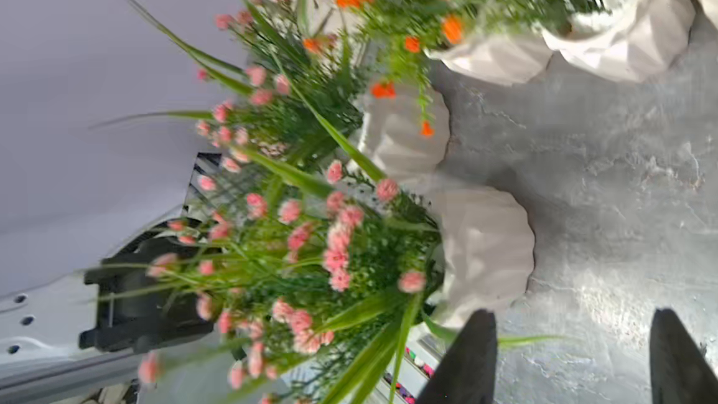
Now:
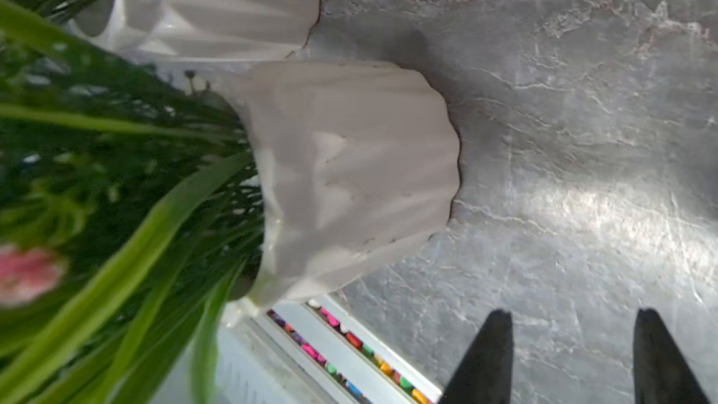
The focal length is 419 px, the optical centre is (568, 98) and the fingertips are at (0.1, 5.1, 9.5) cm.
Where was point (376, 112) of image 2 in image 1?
[493, 219]
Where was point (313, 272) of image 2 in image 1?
[460, 309]
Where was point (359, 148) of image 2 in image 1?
[487, 238]
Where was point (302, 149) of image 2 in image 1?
[461, 237]
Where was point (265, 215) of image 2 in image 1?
[445, 271]
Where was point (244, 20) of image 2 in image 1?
[409, 161]
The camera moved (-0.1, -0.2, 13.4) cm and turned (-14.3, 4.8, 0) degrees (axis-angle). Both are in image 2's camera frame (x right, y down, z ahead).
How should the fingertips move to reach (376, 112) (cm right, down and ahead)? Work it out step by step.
In image 1: (493, 219)
Lens distortion: small
Without the rotation = (493, 219) rotated by (14.3, -4.8, 0) degrees = (460, 112)
Disparity in x = 460 - 376 = 84 px
Pixels from centre = 460 - 568 = -108 px
Depth = (focal length * move right - pixels from centre * move ahead) / disparity = (419 * (-0.1) - (-108) * 13.4) / 84 = (-41.9 - (-1447.2)) / 84 = 1405.3 / 84 = 16.7 cm
Right of the camera = (x - centre x) * depth / focal length = (376 - 568) * 16.7 / 419 = -7.7 cm
Down from the camera = (y - centre y) * depth / focal length = (112 - 98) * 16.7 / 419 = 0.6 cm
Offset = (right, down, depth) - fingertips = (-7.7, 0.6, 16.7) - (0.1, 5.1, 9.5) = (-7.8, -4.5, 7.2) cm
Would closing now pinch that exact spot? no
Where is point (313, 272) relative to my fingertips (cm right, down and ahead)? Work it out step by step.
In image 1: (460, 309)
Lens distortion: small
Without the rotation = (460, 309) rotated by (14.3, -4.8, 0) degrees = (433, 194)
Disparity in x = 433 - 313 = 120 px
Pixels from centre = 433 - 568 = -135 px
Depth = (focal length * move right - pixels from centre * move ahead) / disparity = (419 * (-0.1) - (-135) * 13.4) / 120 = (-41.9 - (-1809)) / 120 = 1767.1 / 120 = 14.7 cm
Right of the camera ~ -8.9 cm
Down from the camera ~ 5.7 cm
Offset = (right, down, depth) - fingertips = (-8.9, 5.7, 14.7) - (0.1, 5.1, 9.5) = (-9.0, 0.6, 5.2) cm
Would closing now pinch that exact spot? no
